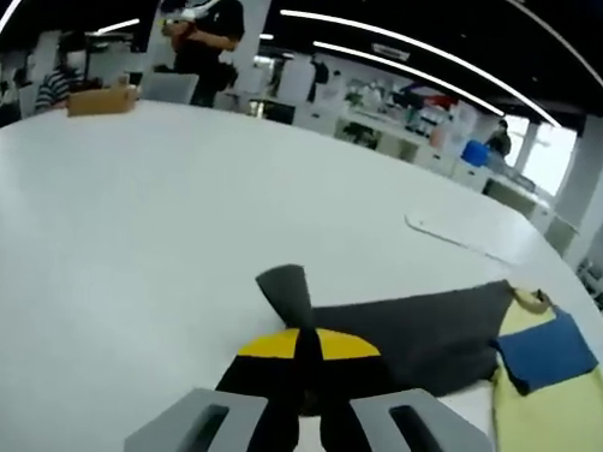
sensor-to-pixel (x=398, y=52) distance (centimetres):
481.1
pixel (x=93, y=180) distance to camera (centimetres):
32.1
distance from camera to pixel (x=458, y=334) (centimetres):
21.9
